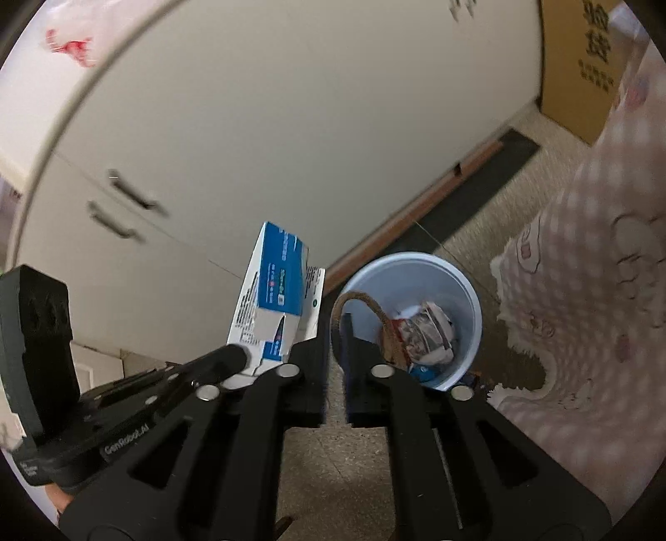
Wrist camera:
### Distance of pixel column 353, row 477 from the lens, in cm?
About 48.5 cm.

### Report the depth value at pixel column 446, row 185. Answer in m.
I'd estimate 0.737 m.

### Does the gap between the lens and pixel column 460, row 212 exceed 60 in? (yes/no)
No

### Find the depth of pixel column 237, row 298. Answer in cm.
About 59.8 cm from the camera.

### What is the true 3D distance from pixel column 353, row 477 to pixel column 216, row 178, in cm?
Close to 75.0 cm.

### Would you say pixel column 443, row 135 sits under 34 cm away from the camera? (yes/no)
No

